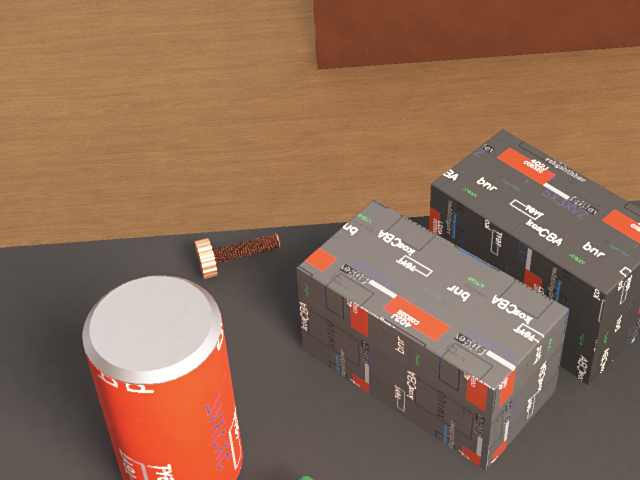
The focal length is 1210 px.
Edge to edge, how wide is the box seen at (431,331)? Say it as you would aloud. ninety-seven millimetres
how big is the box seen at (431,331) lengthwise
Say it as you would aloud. one hundred fifty-one millimetres
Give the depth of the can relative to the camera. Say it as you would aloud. five hundred fifty-two millimetres
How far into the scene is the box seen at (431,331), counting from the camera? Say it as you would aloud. six hundred twenty-two millimetres
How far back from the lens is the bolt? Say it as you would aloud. seven hundred forty-seven millimetres
